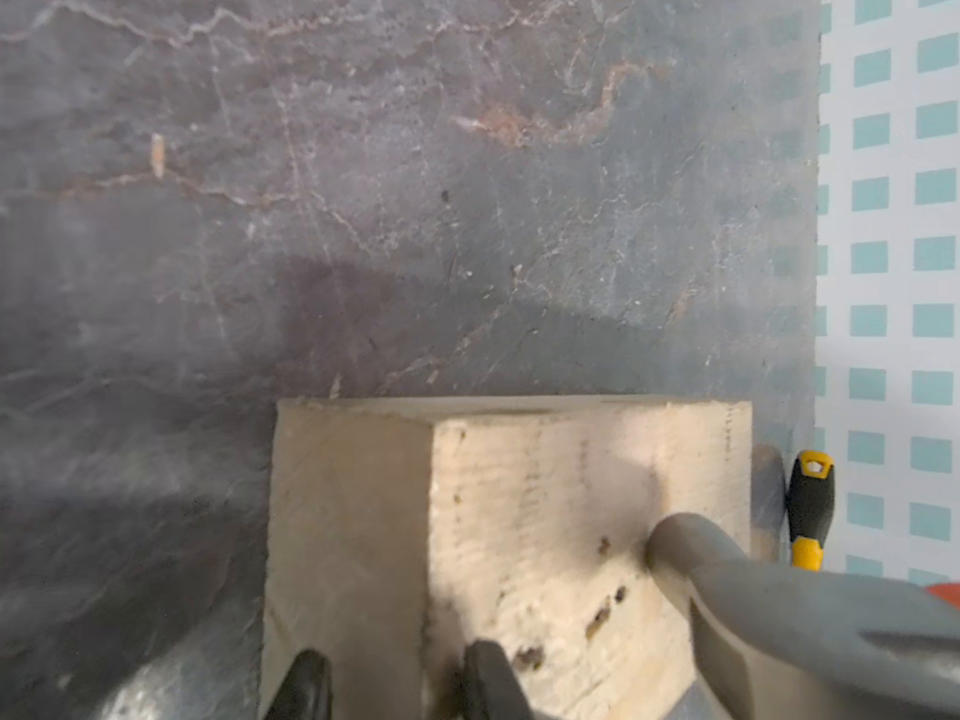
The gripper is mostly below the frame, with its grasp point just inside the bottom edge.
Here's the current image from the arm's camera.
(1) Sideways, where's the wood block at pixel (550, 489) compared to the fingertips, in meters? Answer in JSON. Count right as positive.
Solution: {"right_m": 0.030}
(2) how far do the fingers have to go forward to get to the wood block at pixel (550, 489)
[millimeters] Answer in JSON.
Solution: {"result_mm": 29}
